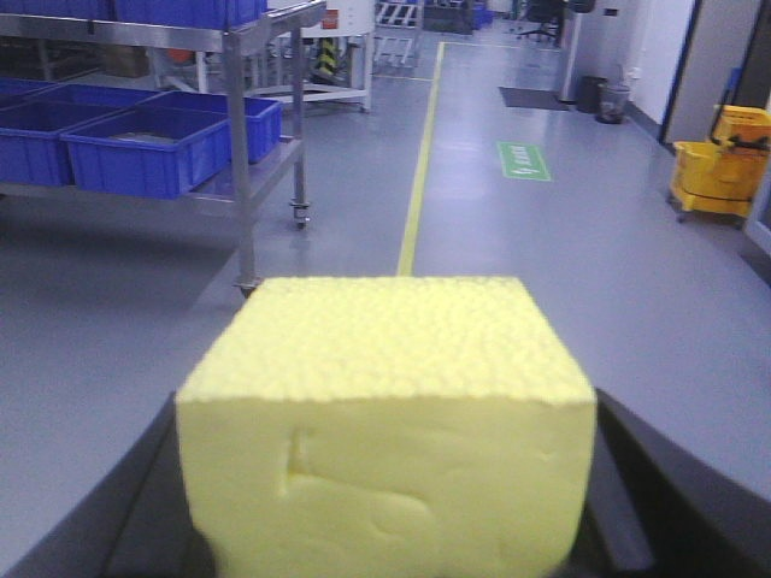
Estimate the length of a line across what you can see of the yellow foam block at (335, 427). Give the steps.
Physical size ≈ 5.4 cm
Opposite edges: (177, 427), (595, 427)
Apparent size = 595 - 177 = 418 px
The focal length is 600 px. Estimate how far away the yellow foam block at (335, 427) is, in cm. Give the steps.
Depth = focal length · physical size / apparent size = 600 · 5.4 / 418 = 7.8 cm
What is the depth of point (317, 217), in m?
2.684
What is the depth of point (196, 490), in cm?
8.0
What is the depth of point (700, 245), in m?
2.576
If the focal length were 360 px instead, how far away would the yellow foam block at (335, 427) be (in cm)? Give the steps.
Depth = focal length · physical size / apparent size = 360 · 5.4 / 418 = 4.7 cm
